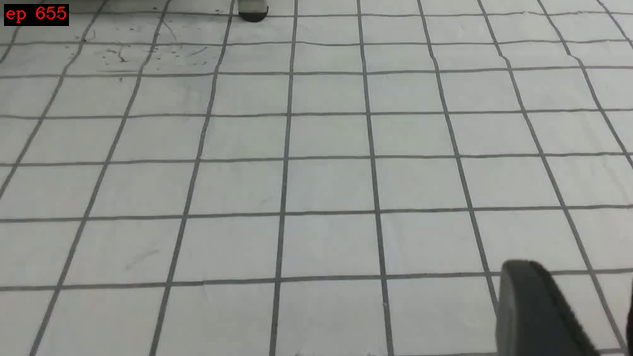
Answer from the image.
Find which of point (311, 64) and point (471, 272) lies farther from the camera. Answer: point (311, 64)
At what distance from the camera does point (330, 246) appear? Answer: 27.3 centimeters
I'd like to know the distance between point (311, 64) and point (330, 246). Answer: 15.3 centimeters
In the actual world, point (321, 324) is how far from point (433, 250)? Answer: 6.5 centimeters
